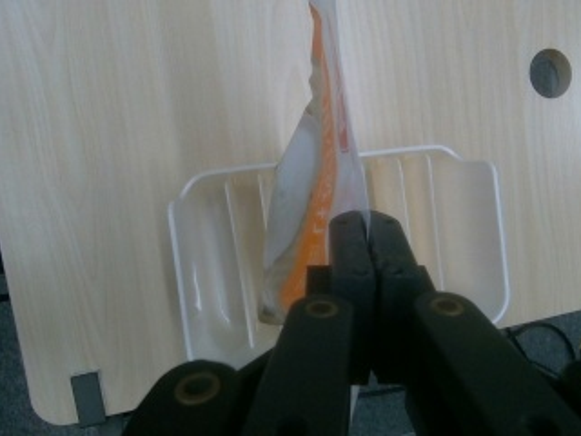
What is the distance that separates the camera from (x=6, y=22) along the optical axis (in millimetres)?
324

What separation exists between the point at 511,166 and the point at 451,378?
0.38 meters

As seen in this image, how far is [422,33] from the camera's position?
356mm

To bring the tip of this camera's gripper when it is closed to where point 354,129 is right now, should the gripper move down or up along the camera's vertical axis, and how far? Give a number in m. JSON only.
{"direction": "up", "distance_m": 0.087}

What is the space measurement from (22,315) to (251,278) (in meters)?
0.18

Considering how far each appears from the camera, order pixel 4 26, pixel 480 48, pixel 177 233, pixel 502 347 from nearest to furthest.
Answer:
pixel 502 347 → pixel 177 233 → pixel 4 26 → pixel 480 48

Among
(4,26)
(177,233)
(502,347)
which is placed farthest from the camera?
(4,26)

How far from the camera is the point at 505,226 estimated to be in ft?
1.23

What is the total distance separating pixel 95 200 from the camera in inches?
13.22

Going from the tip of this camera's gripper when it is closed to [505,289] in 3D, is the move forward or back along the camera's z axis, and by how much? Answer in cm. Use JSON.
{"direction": "forward", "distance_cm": 18.6}

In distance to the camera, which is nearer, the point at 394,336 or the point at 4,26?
the point at 394,336

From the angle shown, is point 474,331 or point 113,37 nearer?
point 474,331

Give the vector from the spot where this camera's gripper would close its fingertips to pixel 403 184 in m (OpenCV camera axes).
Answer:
(0.087, -0.038, 0.247)

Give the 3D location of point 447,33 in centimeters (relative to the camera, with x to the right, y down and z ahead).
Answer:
(14.8, -17.4, 35.9)

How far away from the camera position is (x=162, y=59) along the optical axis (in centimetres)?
33.5

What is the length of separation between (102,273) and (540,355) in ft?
3.75

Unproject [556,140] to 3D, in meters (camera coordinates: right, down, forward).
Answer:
(0.270, -0.078, 0.376)

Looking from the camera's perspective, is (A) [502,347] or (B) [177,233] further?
(B) [177,233]

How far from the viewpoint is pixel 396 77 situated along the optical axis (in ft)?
1.17

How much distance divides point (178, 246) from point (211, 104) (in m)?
0.13

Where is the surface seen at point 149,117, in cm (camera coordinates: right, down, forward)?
(-11.5, -8.3, 33.6)

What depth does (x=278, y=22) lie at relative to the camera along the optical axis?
343 mm

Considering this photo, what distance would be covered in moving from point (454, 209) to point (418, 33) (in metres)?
0.17

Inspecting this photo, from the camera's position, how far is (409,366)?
0.240 feet

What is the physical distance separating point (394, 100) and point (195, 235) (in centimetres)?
21.5

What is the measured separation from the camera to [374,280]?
0.264ft

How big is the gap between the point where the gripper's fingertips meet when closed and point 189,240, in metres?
0.25
